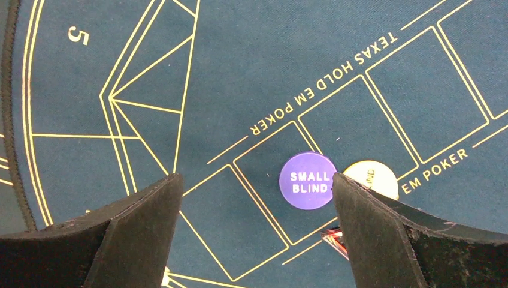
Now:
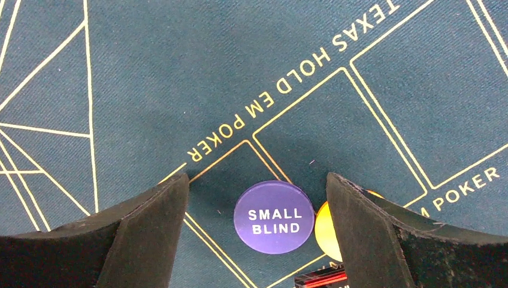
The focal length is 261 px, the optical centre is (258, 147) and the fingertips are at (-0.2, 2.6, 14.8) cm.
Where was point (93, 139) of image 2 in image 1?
[182, 115]
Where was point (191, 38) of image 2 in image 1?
[262, 50]
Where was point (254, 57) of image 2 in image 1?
[303, 65]
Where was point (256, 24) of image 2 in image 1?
[306, 44]
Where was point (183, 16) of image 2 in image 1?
[259, 35]
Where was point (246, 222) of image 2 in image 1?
[288, 182]
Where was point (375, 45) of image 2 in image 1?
[382, 62]
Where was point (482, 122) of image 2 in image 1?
[453, 116]
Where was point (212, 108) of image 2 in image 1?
[271, 97]
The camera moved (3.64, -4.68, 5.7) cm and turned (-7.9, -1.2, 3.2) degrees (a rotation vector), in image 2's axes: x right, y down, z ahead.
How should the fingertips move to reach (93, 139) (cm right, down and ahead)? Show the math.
Same point in image 1: (182, 115)
Lens distortion: small
Without the rotation = (182, 115) rotated by (7.9, 1.2, -3.2) degrees = (183, 82)
Parallax in x = 183 − 93 = 90 px
Pixels from centre = 183 − 258 = -75 px
Depth = (focal length × move right − pixels from centre × move ahead) / parallax = (261 × 3.64 − (-75) × 5.7) / 90 = (950.04 − (-427.5)) / 90 = 1377.54 / 90 = 15.3 cm
Right of the camera = (x − centre x) × depth / focal length = (93 − 258) × 15.3 / 261 = -9.7 cm
Down from the camera = (y − centre y) × depth / focal length = (139 − 147) × 15.3 / 261 = -0.5 cm
Offset = (right, down, depth) − fingertips = (-9.7, -0.5, 15.3) − (-0.2, 2.6, 14.8) = (-9.5, -3.1, 0.5) cm
Would closing now pinch that exact spot? no
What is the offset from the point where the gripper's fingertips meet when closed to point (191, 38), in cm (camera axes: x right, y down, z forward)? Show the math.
Same point in image 1: (262, 50)
Lens distortion: small
Without the rotation = (262, 50) rotated by (7.9, 1.2, -3.2) degrees = (261, 6)
Parallax in x = 261 − 191 = 70 px
Pixels from centre = 261 − 258 = 3 px
Depth = (focal length × move right − pixels from centre × move ahead) / parallax = (261 × 3.64 − 3 × 5.7) / 70 = (950.04 − 17.1) / 70 = 932.94 / 70 = 13.3 cm
Right of the camera = (x − centre x) × depth / focal length = (191 − 258) × 13.3 / 261 = -3.4 cm
Down from the camera = (y − centre y) × depth / focal length = (38 − 147) × 13.3 / 261 = -5.6 cm
Offset = (right, down, depth) − fingertips = (-3.4, -5.6, 13.3) − (-0.2, 2.6, 14.8) = (-3.2, -8.2, -1.5) cm
Would closing now pinch that exact spot? no
